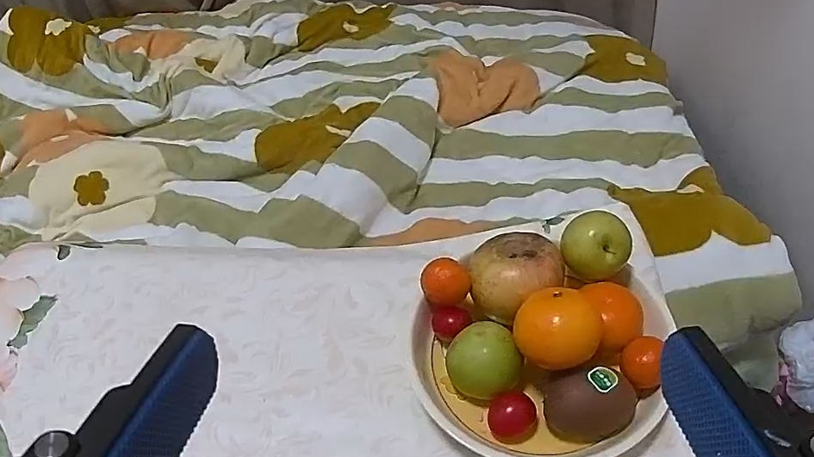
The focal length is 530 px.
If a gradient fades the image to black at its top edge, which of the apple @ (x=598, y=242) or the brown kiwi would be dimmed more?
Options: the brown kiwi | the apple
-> the apple
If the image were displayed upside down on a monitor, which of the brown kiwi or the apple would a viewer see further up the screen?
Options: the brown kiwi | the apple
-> the brown kiwi
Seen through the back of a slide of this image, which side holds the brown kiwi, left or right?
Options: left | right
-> left
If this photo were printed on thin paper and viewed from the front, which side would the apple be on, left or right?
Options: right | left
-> right
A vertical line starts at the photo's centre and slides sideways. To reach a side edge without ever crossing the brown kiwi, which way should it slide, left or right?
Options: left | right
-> left
